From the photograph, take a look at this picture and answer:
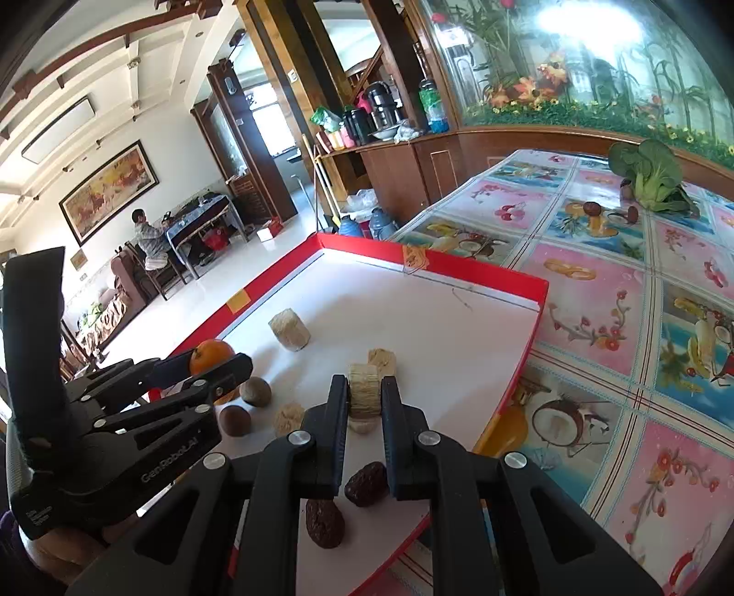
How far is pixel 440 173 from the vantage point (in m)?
1.303

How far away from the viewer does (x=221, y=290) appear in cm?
243.4

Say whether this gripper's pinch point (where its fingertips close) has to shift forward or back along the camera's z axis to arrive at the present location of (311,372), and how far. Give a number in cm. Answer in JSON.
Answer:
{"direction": "forward", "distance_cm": 7.2}

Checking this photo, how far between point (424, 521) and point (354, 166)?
2160mm

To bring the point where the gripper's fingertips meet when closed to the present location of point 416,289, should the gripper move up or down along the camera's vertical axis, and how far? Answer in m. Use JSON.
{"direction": "up", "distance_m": 0.054}

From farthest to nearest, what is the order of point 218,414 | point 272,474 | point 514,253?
point 514,253 > point 218,414 > point 272,474

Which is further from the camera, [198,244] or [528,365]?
[198,244]

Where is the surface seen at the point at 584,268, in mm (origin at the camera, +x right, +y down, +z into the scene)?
(200, -38, 198)

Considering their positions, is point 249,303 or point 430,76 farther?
point 430,76

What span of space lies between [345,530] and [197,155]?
520.5cm

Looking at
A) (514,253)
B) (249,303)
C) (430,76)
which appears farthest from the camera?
(430,76)

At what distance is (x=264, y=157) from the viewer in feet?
9.795

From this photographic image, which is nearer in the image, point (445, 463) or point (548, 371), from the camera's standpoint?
point (445, 463)

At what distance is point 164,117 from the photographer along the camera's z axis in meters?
2.948

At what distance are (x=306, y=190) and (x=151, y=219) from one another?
263.2 cm

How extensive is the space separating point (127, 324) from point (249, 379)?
13.781 ft

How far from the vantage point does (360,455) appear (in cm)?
14.4

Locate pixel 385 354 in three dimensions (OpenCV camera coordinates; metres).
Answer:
(0.014, 0.028, 0.177)

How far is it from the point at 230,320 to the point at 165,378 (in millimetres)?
127

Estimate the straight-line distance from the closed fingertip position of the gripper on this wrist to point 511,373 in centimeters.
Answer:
9.3

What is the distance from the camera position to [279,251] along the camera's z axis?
8.584 ft

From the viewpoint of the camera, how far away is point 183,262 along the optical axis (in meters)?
2.948

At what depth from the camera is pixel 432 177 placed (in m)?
1.331

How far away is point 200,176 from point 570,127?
490.2 cm

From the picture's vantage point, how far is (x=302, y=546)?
0.351ft

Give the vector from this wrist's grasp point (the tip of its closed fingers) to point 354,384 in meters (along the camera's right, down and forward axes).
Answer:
(-0.005, -0.005, -0.013)

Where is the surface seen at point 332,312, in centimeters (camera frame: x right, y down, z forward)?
(-2.8, 0.2, 24.8)
